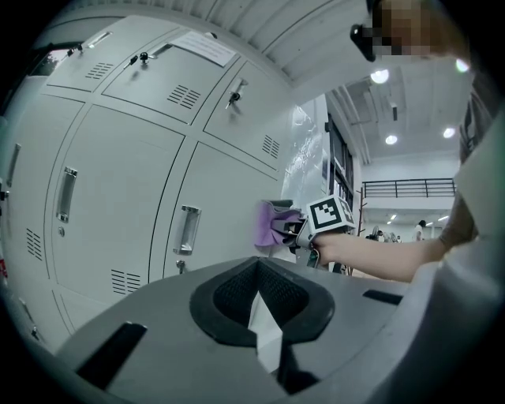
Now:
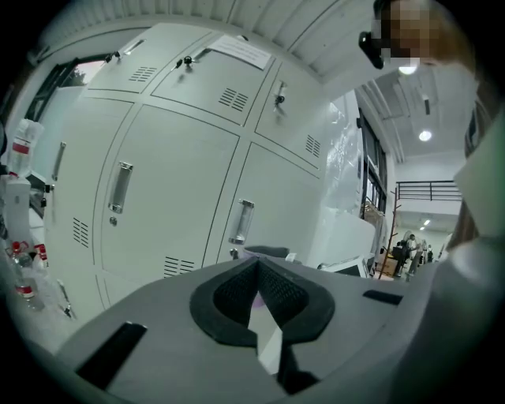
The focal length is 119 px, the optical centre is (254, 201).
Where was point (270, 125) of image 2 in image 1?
[221, 124]
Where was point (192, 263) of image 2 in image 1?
[138, 277]
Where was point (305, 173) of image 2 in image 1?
[261, 175]
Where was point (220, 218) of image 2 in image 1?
[162, 226]
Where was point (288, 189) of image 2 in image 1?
[241, 192]
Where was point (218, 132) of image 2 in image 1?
[162, 132]
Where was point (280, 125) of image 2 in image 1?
[234, 124]
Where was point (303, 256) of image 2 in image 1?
hidden
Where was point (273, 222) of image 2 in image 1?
[224, 229]
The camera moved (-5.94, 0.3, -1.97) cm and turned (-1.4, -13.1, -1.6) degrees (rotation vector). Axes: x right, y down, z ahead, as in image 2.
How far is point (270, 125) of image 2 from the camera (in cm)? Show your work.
In image 1: (221, 124)
Lens distortion: too large to triangulate
Depth ≈ 30.0 cm
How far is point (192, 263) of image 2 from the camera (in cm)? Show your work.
In image 1: (138, 277)
Lens distortion: too large to triangulate
Depth ≈ 23.7 cm
